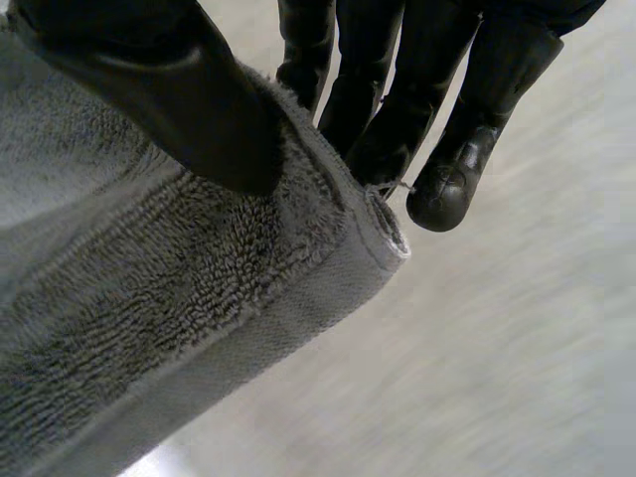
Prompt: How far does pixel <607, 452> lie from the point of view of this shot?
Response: 480 mm

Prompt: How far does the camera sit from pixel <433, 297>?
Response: 525 mm

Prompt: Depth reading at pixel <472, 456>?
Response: 501 mm

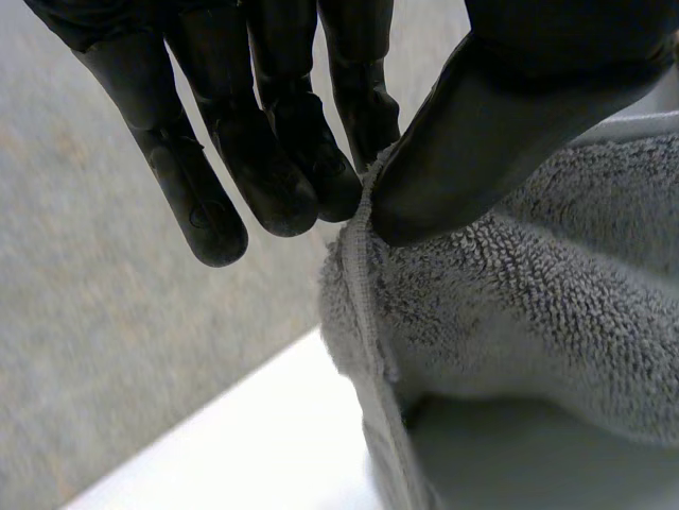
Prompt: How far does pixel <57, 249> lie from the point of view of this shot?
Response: 541 mm

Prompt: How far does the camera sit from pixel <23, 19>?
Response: 528 mm

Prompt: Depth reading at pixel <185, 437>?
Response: 564 mm

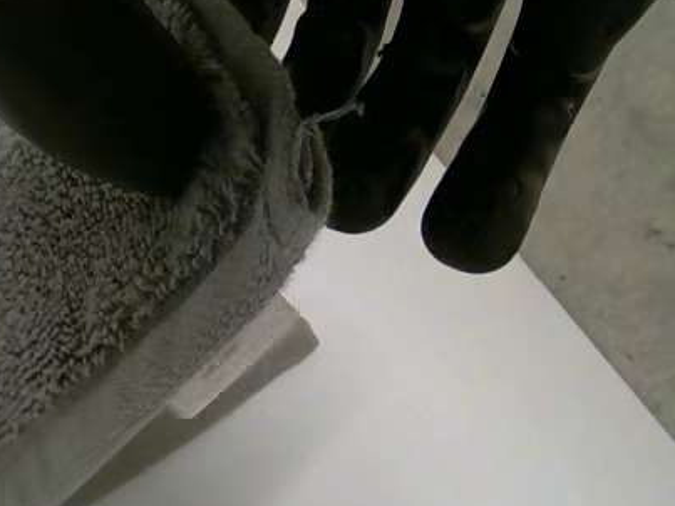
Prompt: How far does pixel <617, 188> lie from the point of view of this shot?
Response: 624 mm

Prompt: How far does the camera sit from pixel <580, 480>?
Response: 529 mm

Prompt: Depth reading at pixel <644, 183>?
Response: 612 mm

